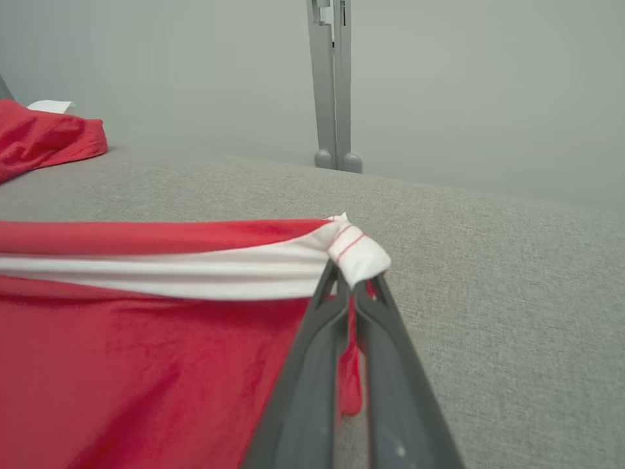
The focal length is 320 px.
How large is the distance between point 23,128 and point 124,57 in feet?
1.41

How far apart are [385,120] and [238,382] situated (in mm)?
550

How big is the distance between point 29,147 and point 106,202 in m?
0.19

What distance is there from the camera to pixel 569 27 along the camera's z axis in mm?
407

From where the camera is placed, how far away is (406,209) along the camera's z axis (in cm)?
29.2

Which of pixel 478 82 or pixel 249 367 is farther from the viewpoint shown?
pixel 478 82

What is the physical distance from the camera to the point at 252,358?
0.17 m

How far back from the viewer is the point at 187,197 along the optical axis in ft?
1.07

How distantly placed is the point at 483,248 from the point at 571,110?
407 millimetres

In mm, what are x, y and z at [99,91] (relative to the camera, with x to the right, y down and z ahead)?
(-537, -361, 838)

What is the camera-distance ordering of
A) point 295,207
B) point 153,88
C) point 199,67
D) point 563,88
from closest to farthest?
point 295,207 < point 563,88 < point 199,67 < point 153,88

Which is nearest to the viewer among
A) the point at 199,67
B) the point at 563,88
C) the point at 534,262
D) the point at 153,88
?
the point at 534,262

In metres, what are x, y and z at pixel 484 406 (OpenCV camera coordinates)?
(0.089, 0.089, 0.157)

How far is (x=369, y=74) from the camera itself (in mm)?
559

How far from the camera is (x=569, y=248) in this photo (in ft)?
0.79

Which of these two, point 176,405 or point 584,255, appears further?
point 584,255

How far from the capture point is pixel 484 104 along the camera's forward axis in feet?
1.68

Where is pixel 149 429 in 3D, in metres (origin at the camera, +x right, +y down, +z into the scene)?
(-0.076, 0.091, 0.154)

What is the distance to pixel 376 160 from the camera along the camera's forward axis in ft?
2.15

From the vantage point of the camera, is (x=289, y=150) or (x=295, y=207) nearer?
(x=295, y=207)

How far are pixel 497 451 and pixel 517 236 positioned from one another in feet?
0.57

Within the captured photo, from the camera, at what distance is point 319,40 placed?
0.56m

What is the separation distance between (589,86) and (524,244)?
38.6 cm
